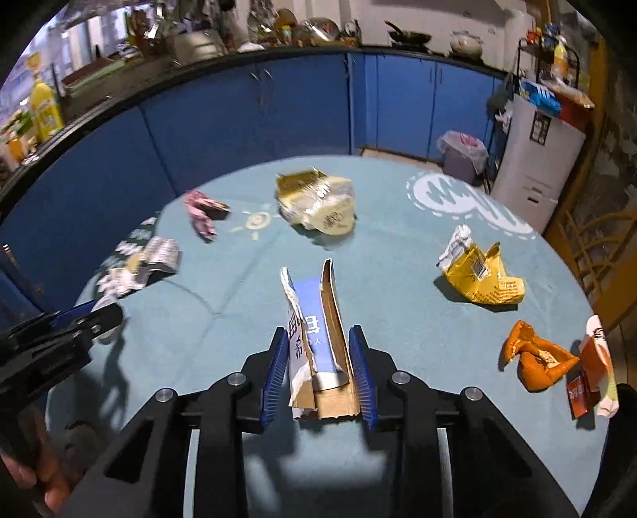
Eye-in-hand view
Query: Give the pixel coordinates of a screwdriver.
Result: There isn't a screwdriver in this view.
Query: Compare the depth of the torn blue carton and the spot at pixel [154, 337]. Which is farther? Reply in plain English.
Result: Of the torn blue carton and the spot at pixel [154, 337], the one sitting further away is the spot at pixel [154, 337].
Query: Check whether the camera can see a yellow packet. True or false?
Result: true
